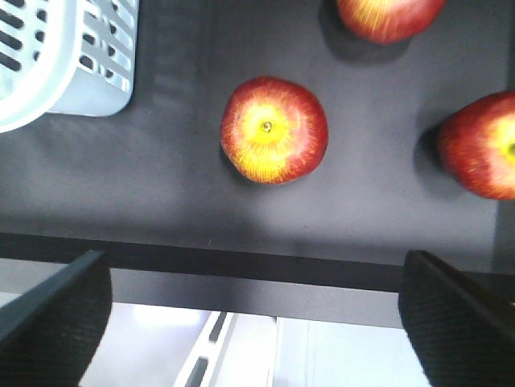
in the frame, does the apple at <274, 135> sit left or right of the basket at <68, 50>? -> Right.
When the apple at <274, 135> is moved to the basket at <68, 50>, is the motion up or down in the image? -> Up.
